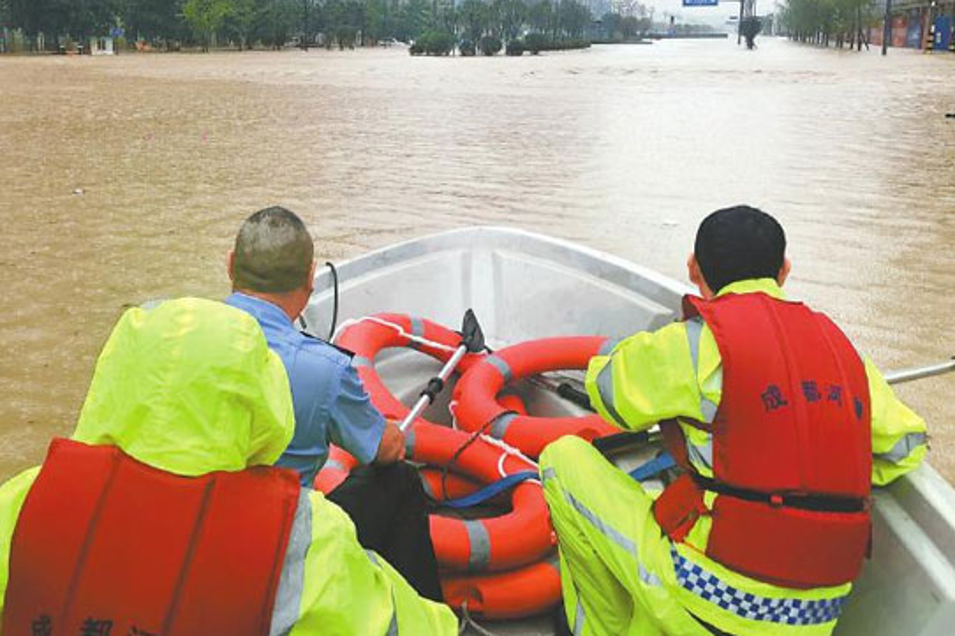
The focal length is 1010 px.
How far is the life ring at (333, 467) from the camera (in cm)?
295.0
